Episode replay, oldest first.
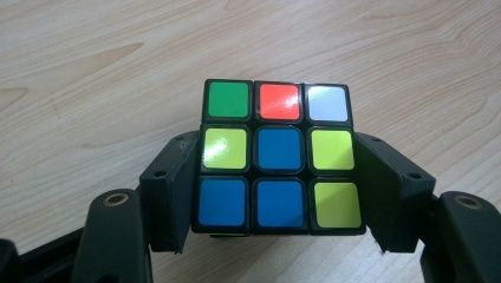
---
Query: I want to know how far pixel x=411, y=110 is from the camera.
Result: 167 mm
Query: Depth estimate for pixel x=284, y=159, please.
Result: 87 mm
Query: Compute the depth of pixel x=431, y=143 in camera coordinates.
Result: 161 mm
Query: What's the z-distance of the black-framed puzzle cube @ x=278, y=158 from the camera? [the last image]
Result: 87 mm
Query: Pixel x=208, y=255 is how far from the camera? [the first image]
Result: 130 mm
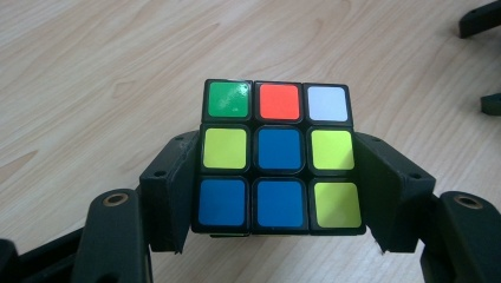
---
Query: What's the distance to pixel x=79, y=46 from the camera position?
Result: 217 mm
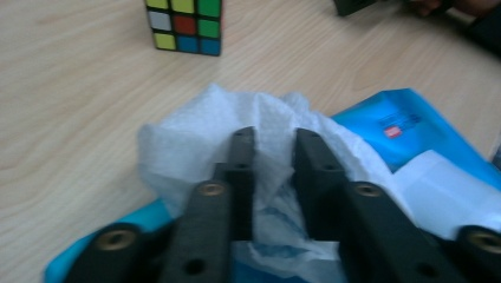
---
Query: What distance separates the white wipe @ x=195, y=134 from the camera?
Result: 110 mm
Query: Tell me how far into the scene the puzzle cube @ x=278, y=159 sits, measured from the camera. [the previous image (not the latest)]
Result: 83 mm
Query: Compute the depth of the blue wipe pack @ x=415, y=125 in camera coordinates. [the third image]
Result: 134 mm
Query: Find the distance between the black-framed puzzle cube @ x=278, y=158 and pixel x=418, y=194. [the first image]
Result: 41 mm
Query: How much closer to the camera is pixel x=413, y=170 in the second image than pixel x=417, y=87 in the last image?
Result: 181 mm
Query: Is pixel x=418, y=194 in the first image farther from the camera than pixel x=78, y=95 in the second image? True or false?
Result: False
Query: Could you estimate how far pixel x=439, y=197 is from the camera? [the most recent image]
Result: 107 mm
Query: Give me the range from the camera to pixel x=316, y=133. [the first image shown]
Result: 91 mm
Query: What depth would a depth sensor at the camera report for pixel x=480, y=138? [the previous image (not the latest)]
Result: 198 mm
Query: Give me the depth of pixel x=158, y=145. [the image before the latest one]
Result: 185 mm
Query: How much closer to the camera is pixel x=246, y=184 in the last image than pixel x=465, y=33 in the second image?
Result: 155 mm
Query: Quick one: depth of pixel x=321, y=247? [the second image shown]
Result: 163 mm
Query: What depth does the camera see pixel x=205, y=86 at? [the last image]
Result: 207 mm
